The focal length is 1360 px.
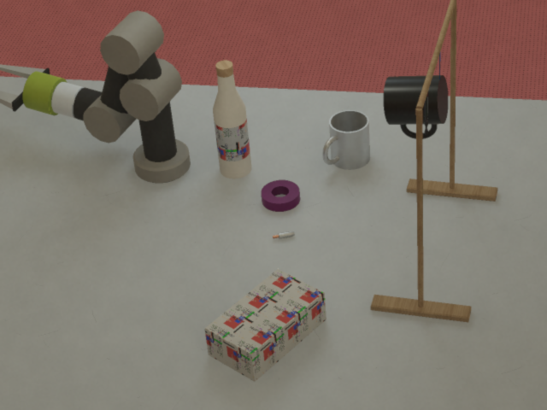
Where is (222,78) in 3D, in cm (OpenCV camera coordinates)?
(-9.0, -22.5, 241.3)

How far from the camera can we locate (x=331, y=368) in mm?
2125

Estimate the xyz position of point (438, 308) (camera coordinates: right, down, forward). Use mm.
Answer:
(265, 168, 2197)

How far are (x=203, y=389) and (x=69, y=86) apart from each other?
74.1cm

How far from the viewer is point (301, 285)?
219.3cm

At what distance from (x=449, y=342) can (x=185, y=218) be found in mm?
562

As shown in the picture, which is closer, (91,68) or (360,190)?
(360,190)

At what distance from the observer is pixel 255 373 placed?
210.6 cm

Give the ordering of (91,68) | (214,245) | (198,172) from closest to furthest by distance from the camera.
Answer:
1. (214,245)
2. (198,172)
3. (91,68)

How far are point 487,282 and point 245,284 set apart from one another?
0.403 metres

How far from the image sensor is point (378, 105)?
2686 millimetres

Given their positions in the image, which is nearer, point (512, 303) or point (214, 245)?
point (512, 303)

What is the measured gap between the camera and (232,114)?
2445 mm

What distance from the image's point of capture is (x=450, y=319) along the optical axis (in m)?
2.188

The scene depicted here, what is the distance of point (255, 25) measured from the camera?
4.367 metres

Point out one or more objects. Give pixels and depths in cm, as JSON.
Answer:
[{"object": "mug", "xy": [348, 140], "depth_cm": 248.6}]

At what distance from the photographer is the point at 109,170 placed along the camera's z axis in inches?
101.60

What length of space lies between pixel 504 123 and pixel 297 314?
701 mm
